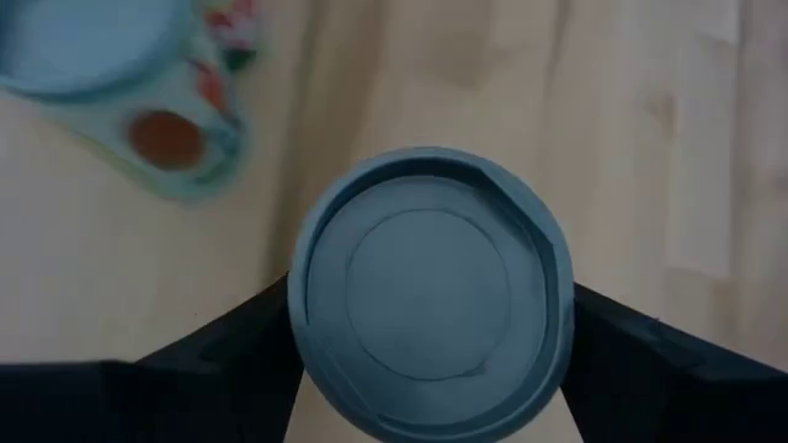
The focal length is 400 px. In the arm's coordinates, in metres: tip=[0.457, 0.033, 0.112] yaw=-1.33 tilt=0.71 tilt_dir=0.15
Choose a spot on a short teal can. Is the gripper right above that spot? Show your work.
Short teal can: pixel (431, 293)
Where the gripper would land: (433, 294)
Offset right in the image ≈ -0.004 m
Offset up in the image ≈ -0.003 m
Image right, in the arm's axes = (cos(yaw), sin(yaw)) = (cos(-1.33), sin(-1.33)) = (0.238, -0.971)
Image up, in the arm's axes = (-sin(yaw), cos(yaw)) = (0.971, 0.238)
Move = offset right * image right + offset up * image up = -0.004 * (0.238, -0.971) + (-0.003) * (0.971, 0.238) = (-0.004, 0.003) m
Target = tip + move = (0.457, 0.033) + (-0.004, 0.003) = (0.453, 0.036) m
Distance to move = sqrt((-0.004)^2 + 0.003^2) = 0.005 m
Lined up (within 0.02 m)? 0.005 < 0.02, so yes
